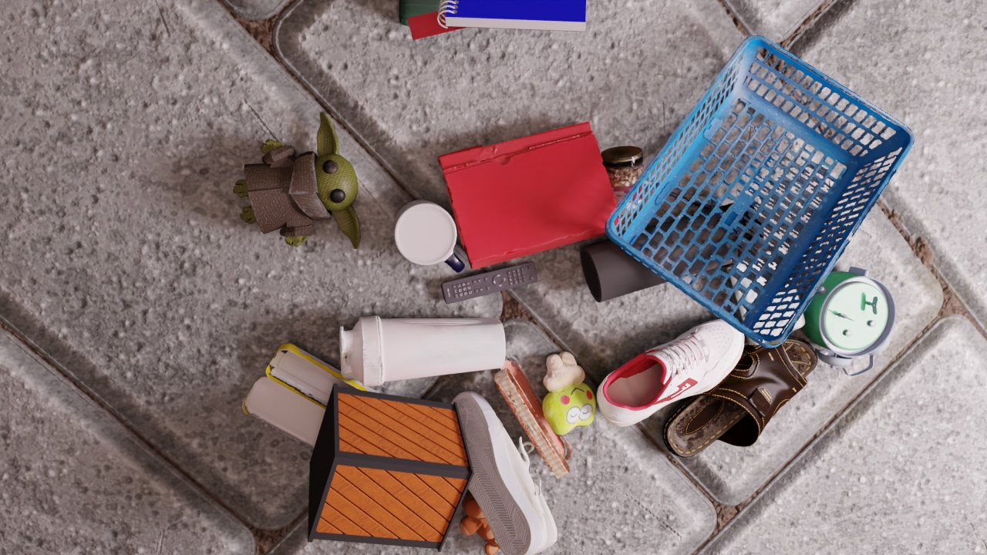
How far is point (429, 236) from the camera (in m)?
0.900
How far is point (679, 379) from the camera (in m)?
0.956
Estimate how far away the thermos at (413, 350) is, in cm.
96.8
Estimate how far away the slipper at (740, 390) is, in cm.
105.5
